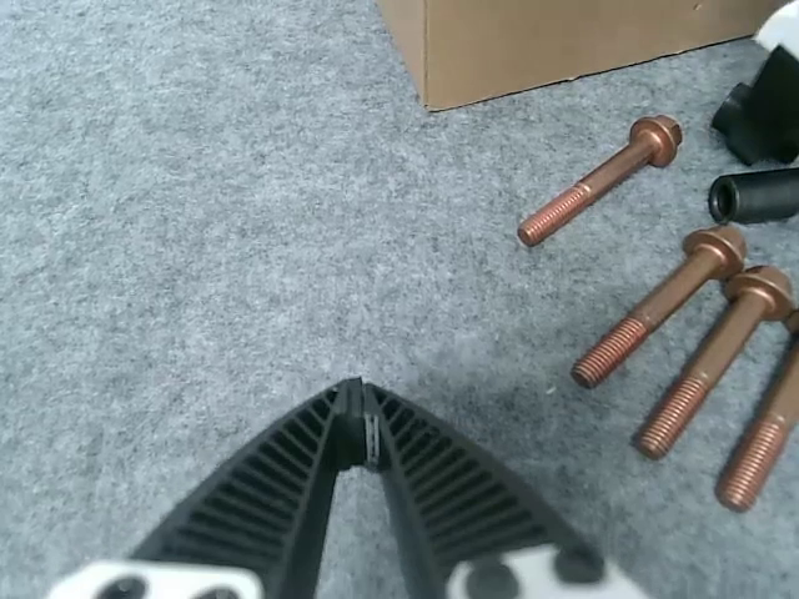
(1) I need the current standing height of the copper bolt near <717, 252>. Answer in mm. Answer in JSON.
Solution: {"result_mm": 17}
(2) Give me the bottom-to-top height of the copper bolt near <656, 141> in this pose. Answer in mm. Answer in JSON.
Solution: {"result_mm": 18}
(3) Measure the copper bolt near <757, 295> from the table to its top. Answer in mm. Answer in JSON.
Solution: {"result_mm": 17}
